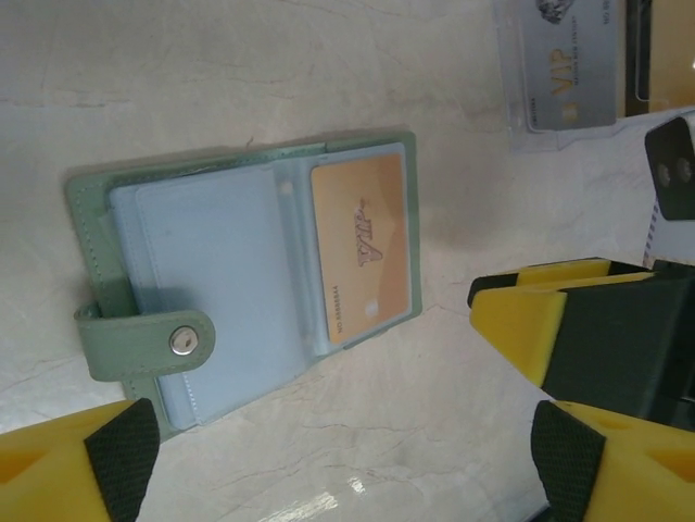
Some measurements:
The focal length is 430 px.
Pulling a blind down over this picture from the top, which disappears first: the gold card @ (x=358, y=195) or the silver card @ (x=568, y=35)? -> The silver card.
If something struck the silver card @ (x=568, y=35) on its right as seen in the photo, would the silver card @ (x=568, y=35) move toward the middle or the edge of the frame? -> The middle.
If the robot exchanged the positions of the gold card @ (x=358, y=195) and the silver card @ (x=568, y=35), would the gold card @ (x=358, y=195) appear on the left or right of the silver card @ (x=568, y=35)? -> Right.
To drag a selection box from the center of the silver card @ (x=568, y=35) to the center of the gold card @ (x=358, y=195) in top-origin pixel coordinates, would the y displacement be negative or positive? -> Positive.
